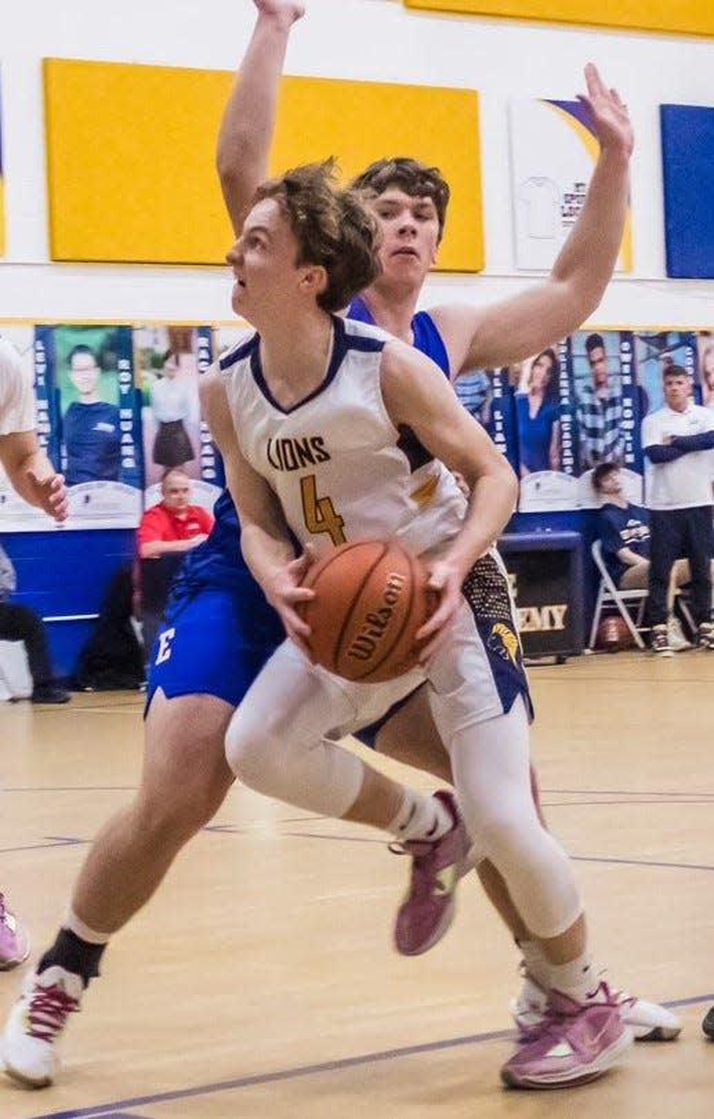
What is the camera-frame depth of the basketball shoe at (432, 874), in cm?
346.7
